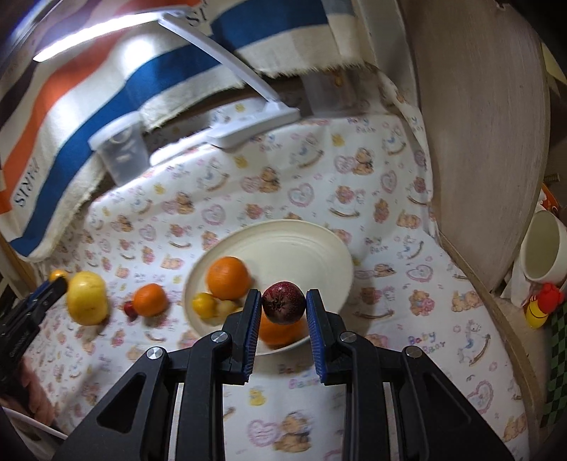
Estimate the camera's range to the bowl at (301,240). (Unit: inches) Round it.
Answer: 11 inches.
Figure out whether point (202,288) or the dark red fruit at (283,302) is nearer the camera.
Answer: The dark red fruit at (283,302).
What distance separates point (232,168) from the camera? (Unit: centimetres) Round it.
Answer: 28 centimetres.
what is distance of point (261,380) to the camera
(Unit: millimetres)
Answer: 162 millimetres.
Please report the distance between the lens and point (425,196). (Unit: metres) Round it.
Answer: 0.27 metres.
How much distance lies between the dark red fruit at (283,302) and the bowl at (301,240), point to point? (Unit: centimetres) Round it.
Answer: 17 centimetres.
